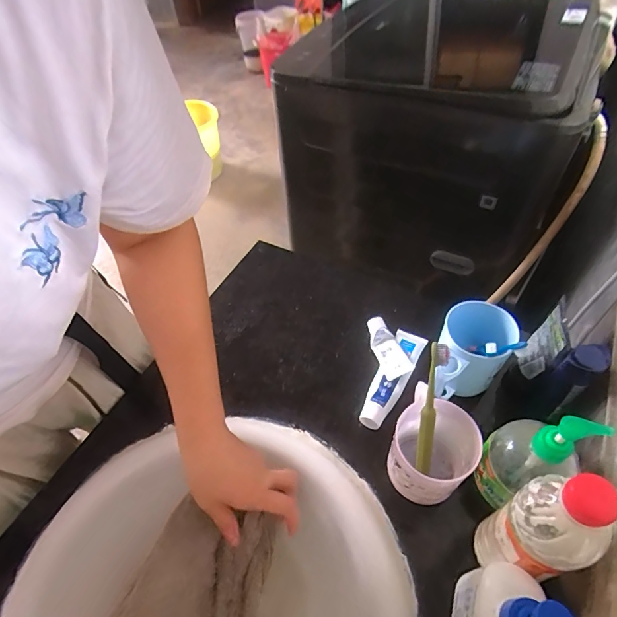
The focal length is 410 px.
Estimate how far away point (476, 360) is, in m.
0.462
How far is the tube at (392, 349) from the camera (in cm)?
57.3
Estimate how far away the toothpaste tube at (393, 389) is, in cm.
54.7
